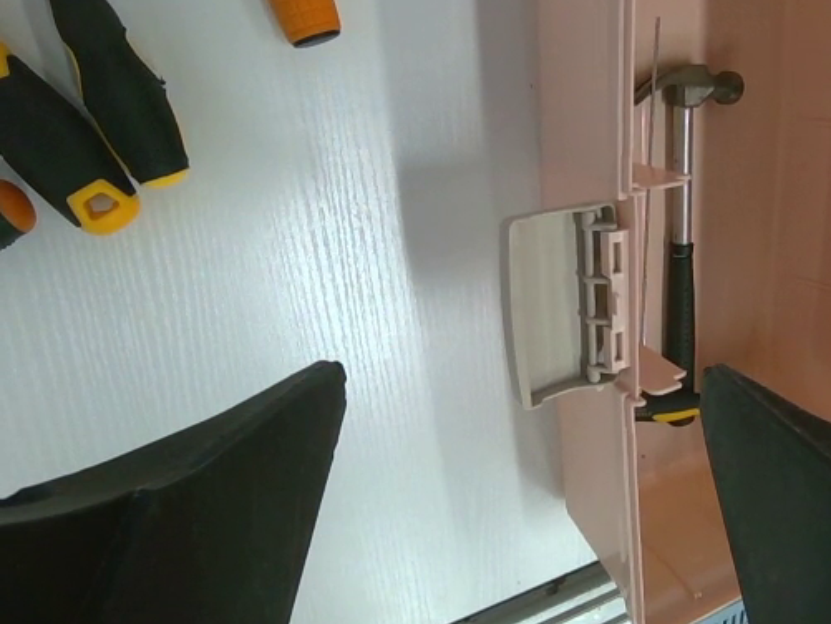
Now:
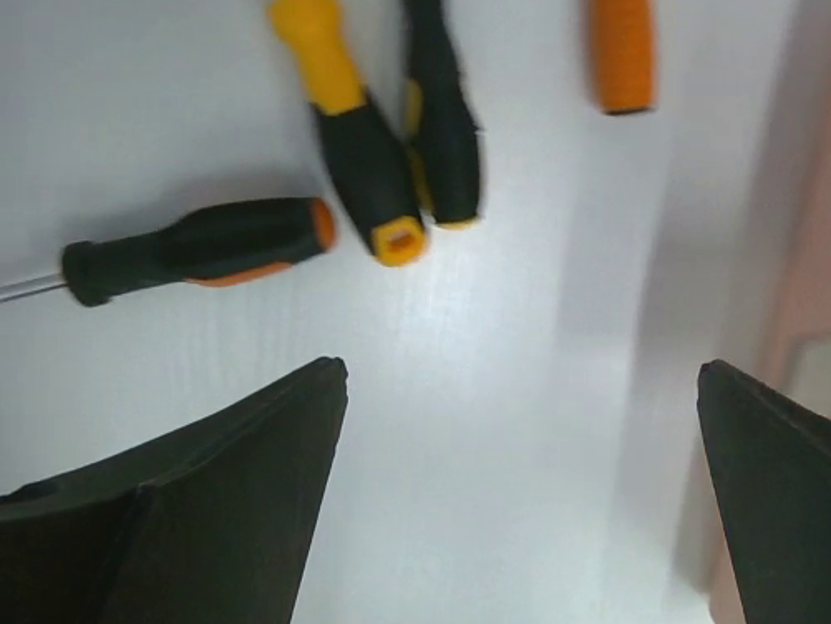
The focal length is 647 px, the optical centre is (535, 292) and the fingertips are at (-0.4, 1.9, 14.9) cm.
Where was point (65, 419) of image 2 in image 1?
out of view
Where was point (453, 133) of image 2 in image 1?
[123, 89]
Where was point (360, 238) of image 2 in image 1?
[57, 210]
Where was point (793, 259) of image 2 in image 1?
[543, 159]
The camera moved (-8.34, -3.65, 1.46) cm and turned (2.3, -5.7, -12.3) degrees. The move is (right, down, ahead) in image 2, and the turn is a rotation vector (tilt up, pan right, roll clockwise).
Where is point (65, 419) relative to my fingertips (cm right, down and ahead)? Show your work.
Match in image 1: out of view, so can't triangulate
Depth ~ 26.6 cm
Right of the camera ~ -19.7 cm
Down from the camera ~ 5.3 cm
Offset = (right, down, depth) - fingertips = (-19.7, 5.3, 26.6) - (-0.4, 1.9, 14.9) = (-19.3, 3.4, 11.7) cm
Would the fingertips close on that exact spot? no
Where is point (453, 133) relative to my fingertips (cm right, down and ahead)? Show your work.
Match in image 1: (123, 89)
Lens distortion: small
With the camera's turn undone = (123, 89) rotated by (-2.3, 5.7, 12.3) degrees = (258, 56)
Shift in x = 258 - 453 = -195 px
Pixels from centre = 258 - 535 = -277 px
Depth = (focal length * move right - pixels from centre * move ahead) / shift = (647 * (-8.34) - (-277) * 1.46) / (-195) = (-5395.98 - (-404.42)) / (-195) = -4991.56 / (-195) = 25.6 cm
Right of the camera = (x - centre x) * depth / focal length = (453 - 535) * 25.6 / 647 = -3.2 cm
Down from the camera = (y - centre y) * depth / focal length = (133 - 292) * 25.6 / 647 = -6.3 cm
Offset = (right, down, depth) - fingertips = (-3.2, -6.3, 25.6) - (-0.4, 1.9, 14.9) = (-2.8, -8.2, 10.7) cm
Would the fingertips close on that exact spot? no
